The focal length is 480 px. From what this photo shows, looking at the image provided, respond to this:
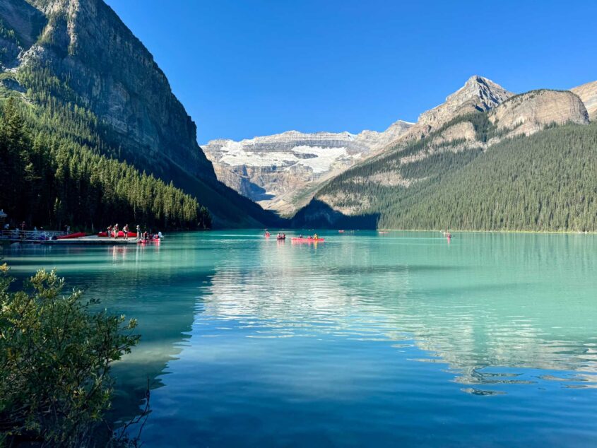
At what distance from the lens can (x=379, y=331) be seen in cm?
2484

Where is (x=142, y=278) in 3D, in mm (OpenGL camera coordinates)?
(-15626, -5409, -47562)

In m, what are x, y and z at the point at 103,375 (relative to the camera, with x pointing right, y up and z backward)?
(-3.86, -3.00, -9.40)

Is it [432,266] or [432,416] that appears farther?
[432,266]

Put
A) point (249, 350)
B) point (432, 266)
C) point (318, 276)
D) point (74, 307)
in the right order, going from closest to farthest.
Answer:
point (74, 307) → point (249, 350) → point (318, 276) → point (432, 266)

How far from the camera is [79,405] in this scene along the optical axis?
28.0 ft

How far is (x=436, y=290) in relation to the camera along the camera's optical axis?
41.0 m

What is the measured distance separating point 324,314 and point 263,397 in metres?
14.9

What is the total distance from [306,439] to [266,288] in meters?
29.6

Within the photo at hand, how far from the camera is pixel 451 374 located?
57.2 ft

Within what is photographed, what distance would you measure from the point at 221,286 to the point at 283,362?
24323 mm

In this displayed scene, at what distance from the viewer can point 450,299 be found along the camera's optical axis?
3591cm

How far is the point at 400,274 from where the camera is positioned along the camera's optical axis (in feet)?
174

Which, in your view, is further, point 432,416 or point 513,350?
point 513,350

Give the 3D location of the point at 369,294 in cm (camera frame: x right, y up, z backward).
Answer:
(576, -567, -3834)

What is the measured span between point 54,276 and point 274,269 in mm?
46446

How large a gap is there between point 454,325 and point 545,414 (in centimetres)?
1296

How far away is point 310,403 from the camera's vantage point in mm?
14289

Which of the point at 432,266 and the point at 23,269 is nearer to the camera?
the point at 23,269

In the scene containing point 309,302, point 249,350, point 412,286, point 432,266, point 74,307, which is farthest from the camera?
point 432,266

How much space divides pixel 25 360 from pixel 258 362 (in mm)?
10457

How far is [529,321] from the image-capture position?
27984 mm

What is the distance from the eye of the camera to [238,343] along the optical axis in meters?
22.0
